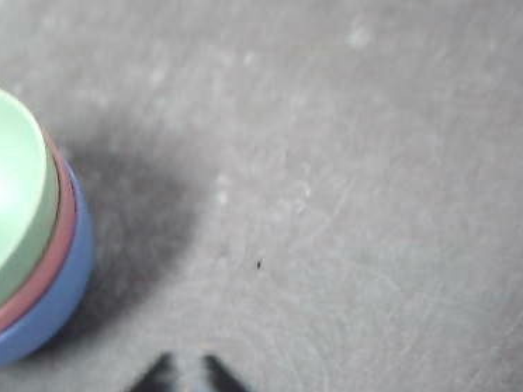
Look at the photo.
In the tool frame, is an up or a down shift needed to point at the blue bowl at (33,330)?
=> down
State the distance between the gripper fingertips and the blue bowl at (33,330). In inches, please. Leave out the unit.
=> 8.5
